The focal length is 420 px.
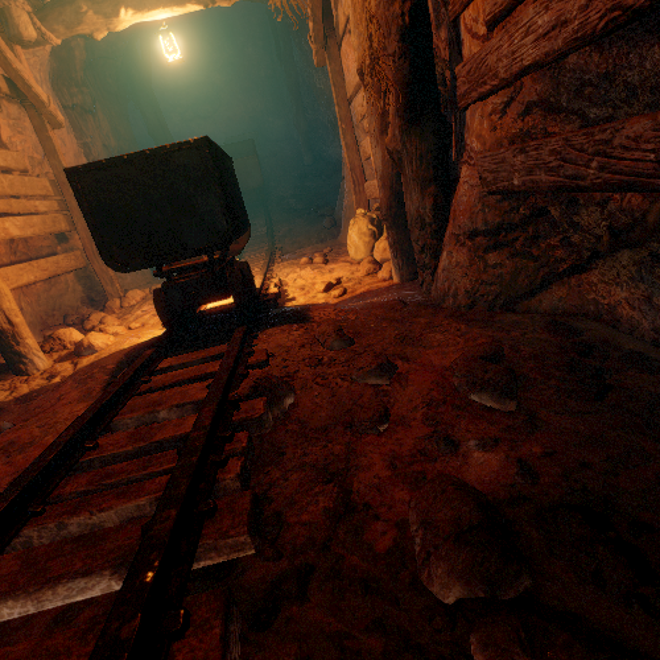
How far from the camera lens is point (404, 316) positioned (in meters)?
3.17

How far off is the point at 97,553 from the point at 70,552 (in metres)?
0.11

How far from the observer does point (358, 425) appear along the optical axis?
2022mm

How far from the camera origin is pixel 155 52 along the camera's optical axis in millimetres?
15263

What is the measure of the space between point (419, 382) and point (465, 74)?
6.28 ft

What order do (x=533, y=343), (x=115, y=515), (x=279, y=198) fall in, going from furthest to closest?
1. (x=279, y=198)
2. (x=533, y=343)
3. (x=115, y=515)

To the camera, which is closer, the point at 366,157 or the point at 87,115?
the point at 366,157

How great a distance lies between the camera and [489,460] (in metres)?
1.62

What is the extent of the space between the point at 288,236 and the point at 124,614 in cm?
1000

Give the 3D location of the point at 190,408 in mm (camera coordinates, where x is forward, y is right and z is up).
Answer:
(2356, -773, -447)

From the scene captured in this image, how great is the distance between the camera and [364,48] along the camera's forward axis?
2.98 m

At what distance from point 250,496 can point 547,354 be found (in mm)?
1683

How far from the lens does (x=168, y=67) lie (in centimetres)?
1566

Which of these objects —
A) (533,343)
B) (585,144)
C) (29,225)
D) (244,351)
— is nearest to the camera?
(585,144)

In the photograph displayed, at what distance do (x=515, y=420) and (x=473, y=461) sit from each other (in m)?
0.33

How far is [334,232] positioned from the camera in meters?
10.2

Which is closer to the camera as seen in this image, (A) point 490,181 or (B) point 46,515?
(B) point 46,515

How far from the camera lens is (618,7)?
1482mm

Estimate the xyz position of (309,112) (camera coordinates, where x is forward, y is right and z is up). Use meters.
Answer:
(14.73, -0.64, 7.10)

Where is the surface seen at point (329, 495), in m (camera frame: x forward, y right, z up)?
(1.64, 0.00, -0.67)

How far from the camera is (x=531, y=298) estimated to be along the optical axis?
8.78 feet

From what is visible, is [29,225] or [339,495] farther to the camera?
[29,225]

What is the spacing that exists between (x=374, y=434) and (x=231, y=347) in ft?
4.15
